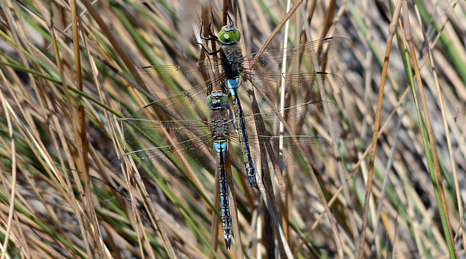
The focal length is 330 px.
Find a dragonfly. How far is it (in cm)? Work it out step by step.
Position in the image: (208, 140)
Edges: (111, 133), (330, 142)
Apparent size = √((330 - 111)² + (142 - 133)²) = 219 px
Real size ≈ 9.7 cm
Depth = focal length · real size / apparent size = 330 · 9.7 / 219 = 14.6 cm
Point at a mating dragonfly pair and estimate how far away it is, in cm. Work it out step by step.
Position in the image: (216, 120)
Edges: (108, 166), (348, 47)
Apparent size = √((348 - 108)² + (166 - 47)²) = 268 px
Real size ≈ 12.1 cm
Depth = focal length · real size / apparent size = 330 · 12.1 / 268 = 14.9 cm
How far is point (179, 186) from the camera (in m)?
0.196
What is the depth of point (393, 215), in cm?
19.9
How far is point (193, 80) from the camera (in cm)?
15.1
